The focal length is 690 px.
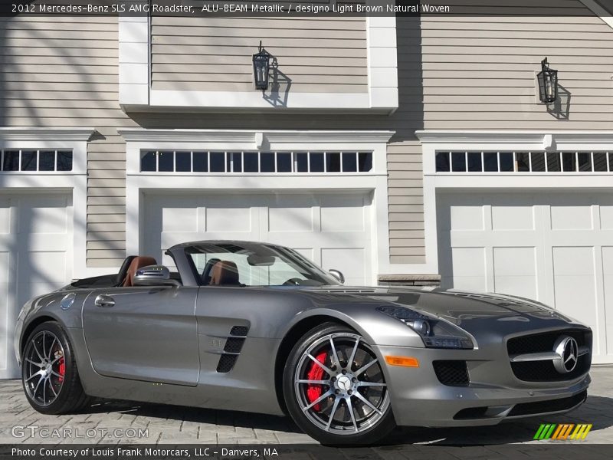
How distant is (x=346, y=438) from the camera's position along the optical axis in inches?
140

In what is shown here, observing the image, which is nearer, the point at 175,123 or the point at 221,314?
the point at 221,314

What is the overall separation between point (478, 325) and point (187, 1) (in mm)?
6316

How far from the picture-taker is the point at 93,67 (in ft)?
27.4

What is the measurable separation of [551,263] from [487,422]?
5645mm

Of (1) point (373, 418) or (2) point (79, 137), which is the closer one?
(1) point (373, 418)

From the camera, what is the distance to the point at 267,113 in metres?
8.39

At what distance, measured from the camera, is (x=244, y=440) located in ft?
12.6

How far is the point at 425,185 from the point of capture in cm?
848

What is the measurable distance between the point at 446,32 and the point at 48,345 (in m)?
6.26

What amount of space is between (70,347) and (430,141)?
209 inches

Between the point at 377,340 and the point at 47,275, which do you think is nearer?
the point at 377,340

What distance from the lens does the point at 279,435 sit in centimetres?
396

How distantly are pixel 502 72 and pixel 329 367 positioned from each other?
6.23 m

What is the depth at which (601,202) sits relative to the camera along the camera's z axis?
8906 mm

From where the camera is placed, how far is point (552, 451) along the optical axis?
350 cm

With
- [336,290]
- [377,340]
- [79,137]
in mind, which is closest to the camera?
[377,340]

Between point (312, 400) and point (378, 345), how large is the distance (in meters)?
0.51

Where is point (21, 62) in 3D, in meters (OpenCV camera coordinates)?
(-3.43, -2.01, 8.28)

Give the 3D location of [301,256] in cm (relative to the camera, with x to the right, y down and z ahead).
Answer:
(-4, 20, 528)

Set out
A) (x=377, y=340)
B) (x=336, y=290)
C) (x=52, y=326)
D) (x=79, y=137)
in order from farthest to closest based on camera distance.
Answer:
(x=79, y=137), (x=52, y=326), (x=336, y=290), (x=377, y=340)

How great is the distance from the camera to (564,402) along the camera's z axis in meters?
3.78

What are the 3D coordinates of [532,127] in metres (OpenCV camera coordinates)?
(2.86, -1.29, 8.70)
